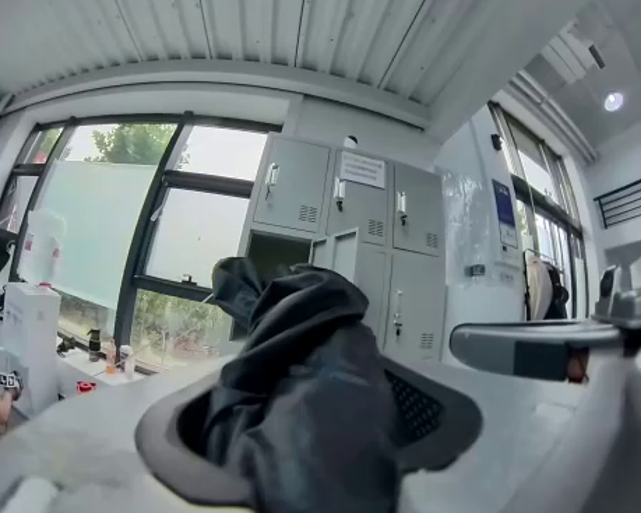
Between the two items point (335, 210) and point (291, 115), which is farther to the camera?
point (291, 115)

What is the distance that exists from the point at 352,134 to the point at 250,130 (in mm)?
865

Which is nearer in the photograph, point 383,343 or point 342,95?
point 383,343

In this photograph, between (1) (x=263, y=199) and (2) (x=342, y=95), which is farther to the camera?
(2) (x=342, y=95)

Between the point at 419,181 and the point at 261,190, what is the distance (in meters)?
0.725

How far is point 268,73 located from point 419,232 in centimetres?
153.4

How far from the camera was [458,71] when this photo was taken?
1049 mm

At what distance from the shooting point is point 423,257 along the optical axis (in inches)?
33.96

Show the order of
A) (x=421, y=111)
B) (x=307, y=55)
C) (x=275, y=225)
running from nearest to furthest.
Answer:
(x=275, y=225)
(x=307, y=55)
(x=421, y=111)

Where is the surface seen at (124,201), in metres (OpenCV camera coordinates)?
(-1.544, -0.417, 1.243)

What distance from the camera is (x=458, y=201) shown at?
1.025 metres

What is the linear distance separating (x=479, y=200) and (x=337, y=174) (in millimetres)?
905

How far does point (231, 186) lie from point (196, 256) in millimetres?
558

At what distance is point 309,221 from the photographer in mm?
790

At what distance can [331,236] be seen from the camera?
0.675 metres

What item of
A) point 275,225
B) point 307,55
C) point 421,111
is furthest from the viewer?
point 421,111

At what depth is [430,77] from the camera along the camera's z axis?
3.897 ft

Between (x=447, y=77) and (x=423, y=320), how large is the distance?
169.0cm

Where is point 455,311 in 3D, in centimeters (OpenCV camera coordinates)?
(59.4, 24.3, 84.3)

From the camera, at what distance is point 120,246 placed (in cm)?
119.6

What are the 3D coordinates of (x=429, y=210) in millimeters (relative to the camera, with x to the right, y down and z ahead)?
(504, -206, 909)

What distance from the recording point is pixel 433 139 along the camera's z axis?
4.952ft

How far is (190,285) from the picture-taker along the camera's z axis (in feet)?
4.224
